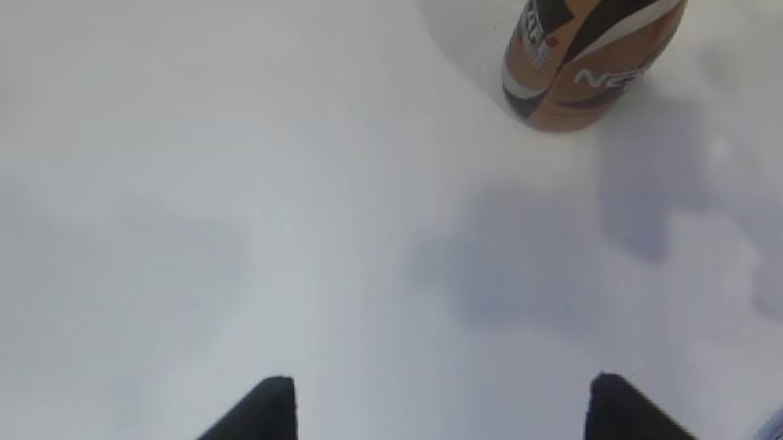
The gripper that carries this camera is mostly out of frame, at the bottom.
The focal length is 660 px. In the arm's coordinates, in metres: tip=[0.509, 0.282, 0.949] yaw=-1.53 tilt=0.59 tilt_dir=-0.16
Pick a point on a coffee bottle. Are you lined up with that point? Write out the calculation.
Coffee bottle: pixel (592, 43)
Going straight down, the gripper lands at: (382, 404)
Gap right in the picture ≈ 0.069 m
Gap up in the picture ≈ 0.133 m
Picture right, in the arm's axes = (cos(yaw), sin(yaw)) = (cos(-1.53), sin(-1.53)) = (0.041, -0.999)
Picture up, in the arm's axes = (-sin(yaw), cos(yaw)) = (0.999, 0.041)
Move = gap right × picture right + gap up × picture up = 0.069 × (0.041, -0.999) + 0.133 × (0.999, 0.041) = (0.136, -0.063) m
New position = tip + move = (0.509, 0.282) + (0.136, -0.063) = (0.645, 0.219) m
Length of the move = √(0.136² + (-0.063)²) = 0.150 m
Lined up (within 0.02 m)? 0.150 ≥ 0.02, so no
